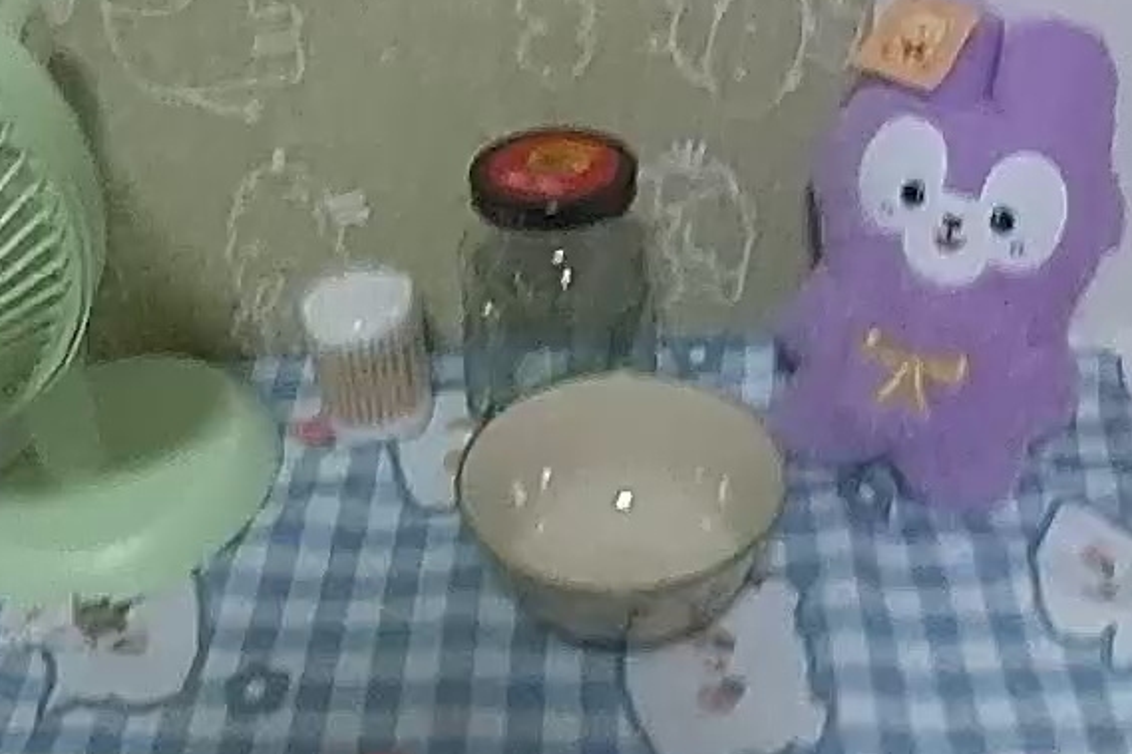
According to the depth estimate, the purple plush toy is 484 mm from the camera.
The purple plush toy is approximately 120 mm in width.
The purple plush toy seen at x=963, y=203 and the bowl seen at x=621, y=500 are 190 mm apart.
